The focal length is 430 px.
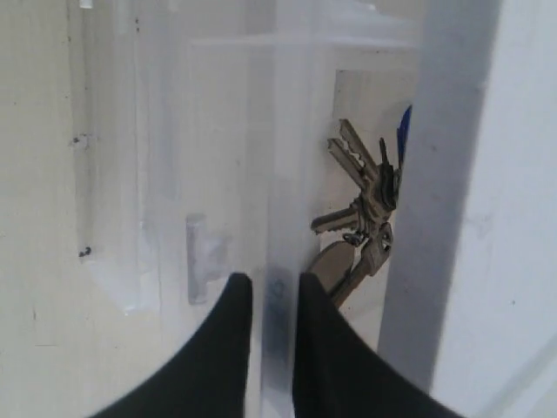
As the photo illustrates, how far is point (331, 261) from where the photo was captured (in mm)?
197

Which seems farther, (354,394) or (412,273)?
(412,273)

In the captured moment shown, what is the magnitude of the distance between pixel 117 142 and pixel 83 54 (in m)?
0.059

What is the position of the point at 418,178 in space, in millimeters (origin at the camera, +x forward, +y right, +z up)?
(111, 36, 3)

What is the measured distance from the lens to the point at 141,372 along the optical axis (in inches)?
13.46

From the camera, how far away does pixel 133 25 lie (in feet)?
0.916

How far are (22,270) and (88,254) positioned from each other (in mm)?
40

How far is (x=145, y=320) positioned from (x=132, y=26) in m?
0.214

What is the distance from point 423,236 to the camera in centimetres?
11.3

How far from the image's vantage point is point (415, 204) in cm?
11.3

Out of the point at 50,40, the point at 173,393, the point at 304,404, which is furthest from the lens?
the point at 50,40

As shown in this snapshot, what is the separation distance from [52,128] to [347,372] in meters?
0.255

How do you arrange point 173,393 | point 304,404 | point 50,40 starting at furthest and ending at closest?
point 50,40, point 304,404, point 173,393

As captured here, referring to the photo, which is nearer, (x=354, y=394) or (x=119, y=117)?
(x=354, y=394)

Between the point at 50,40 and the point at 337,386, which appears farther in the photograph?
the point at 50,40

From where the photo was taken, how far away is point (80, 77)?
0.892 feet

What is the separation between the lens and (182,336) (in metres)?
0.337

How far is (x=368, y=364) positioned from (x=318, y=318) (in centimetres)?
1.9

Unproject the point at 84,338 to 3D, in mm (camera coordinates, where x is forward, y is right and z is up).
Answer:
(306, -136, -104)

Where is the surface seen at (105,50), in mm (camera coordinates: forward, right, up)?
(276, -109, 90)

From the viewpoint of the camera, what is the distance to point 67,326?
11.67 inches

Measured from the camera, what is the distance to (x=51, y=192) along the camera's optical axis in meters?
0.273

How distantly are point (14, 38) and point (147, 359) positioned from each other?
0.245 meters
